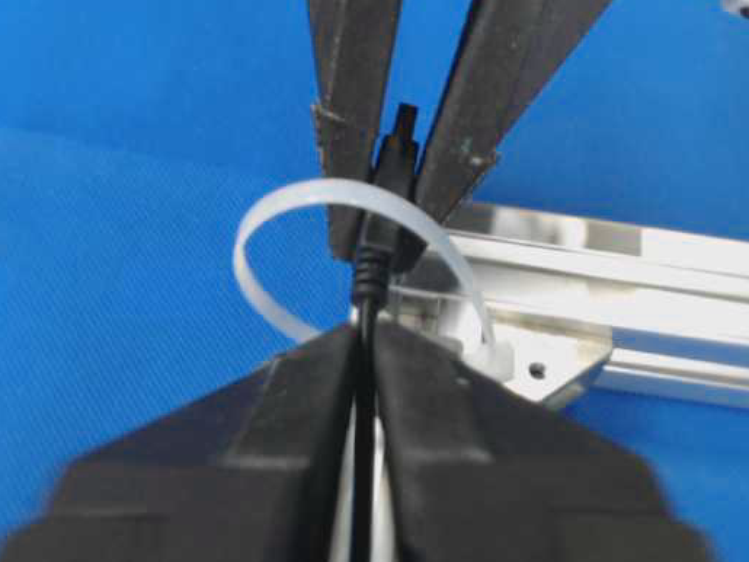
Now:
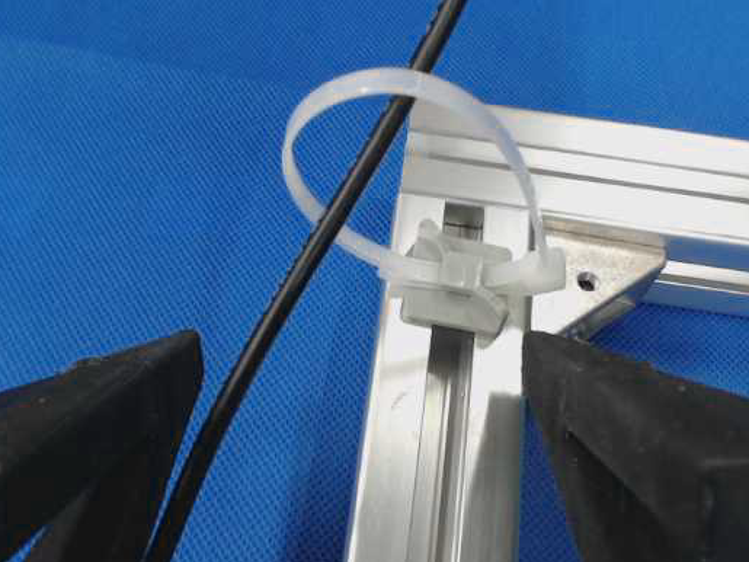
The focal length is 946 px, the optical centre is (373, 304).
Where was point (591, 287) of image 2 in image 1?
[541, 376]
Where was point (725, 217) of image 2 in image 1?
[670, 309]
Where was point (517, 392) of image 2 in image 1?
hidden
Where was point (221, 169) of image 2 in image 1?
[188, 254]
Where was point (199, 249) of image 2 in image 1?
[165, 334]
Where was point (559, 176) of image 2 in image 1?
[511, 269]
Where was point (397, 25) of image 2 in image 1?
hidden
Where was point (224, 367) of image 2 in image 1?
hidden
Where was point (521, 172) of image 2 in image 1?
[468, 277]
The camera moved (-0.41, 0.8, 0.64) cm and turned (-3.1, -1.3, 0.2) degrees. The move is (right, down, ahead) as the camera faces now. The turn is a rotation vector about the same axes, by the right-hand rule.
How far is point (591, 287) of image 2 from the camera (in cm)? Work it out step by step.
Match in image 1: (541, 376)
Lens distortion: small
With the camera's turn undone = (541, 376) rotated by (3.1, 1.3, -0.2) degrees = (563, 324)
Parallax in y = 324 - 287 = 37 px
Pixels from centre = 324 - 304 = 20 px
Depth = (focal length * move down - pixels from centre * move ahead) / parallax = (946 * 0.8 - 20 * 0.64) / 37 = (756.8 - 12.8) / 37 = 744 / 37 = 20.1 cm
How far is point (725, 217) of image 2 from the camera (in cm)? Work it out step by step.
Match in image 1: (670, 309)
Lens distortion: small
With the camera's turn undone = (670, 309) rotated by (3.1, 1.3, -0.2) degrees = (694, 257)
Parallax in y = 257 - 217 = 40 px
Pixels from centre = 257 - 304 = -47 px
Depth = (focal length * move down - pixels from centre * move ahead) / parallax = (946 * 0.8 - (-47) * 0.64) / 40 = (756.8 - (-30.08)) / 40 = 786.88 / 40 = 19.7 cm
